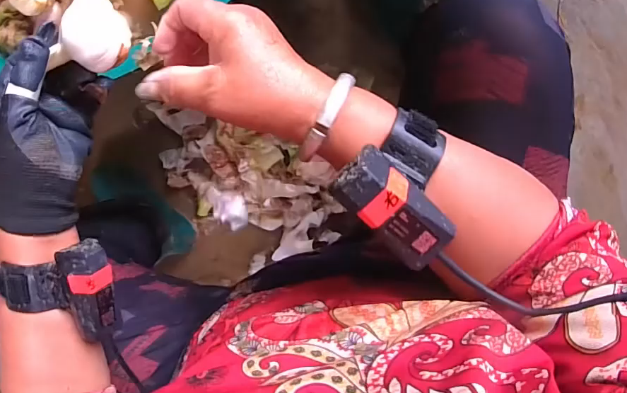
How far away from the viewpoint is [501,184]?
25.2 centimetres

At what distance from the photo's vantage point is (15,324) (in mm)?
251

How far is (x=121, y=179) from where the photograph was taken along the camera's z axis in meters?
0.740

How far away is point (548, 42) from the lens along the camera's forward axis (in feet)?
0.876

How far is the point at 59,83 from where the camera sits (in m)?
0.277

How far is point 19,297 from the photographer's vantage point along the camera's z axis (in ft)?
0.818

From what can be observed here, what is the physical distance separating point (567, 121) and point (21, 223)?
399 millimetres

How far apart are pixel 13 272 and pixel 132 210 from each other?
0.333 m

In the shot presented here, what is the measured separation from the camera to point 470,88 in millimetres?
280

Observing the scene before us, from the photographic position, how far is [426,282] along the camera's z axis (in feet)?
1.004

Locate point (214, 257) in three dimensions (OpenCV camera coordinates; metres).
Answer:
(-0.176, 0.116, 0.778)

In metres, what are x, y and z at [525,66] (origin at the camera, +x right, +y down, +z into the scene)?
(0.147, -0.078, 0.261)

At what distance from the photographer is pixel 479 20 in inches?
10.68

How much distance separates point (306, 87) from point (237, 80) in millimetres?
40

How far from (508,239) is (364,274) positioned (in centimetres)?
12.5

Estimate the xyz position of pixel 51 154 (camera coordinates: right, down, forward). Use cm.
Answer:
(-17.3, -2.1, 25.2)
